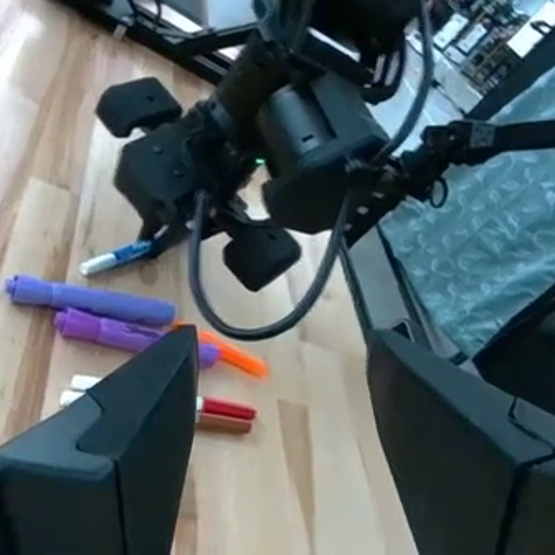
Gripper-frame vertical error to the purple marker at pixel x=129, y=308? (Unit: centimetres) 10.7 centimetres down.
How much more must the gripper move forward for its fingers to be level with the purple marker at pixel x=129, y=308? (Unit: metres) 0.256 metres.
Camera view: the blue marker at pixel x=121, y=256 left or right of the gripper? Left.
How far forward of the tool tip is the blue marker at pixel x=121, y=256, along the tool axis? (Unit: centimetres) 30.1 centimetres.
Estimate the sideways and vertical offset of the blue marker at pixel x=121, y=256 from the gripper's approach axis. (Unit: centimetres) 10.8 centimetres left, 8.4 centimetres down.
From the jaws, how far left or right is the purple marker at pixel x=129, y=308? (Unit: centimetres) 9.4 centimetres left.
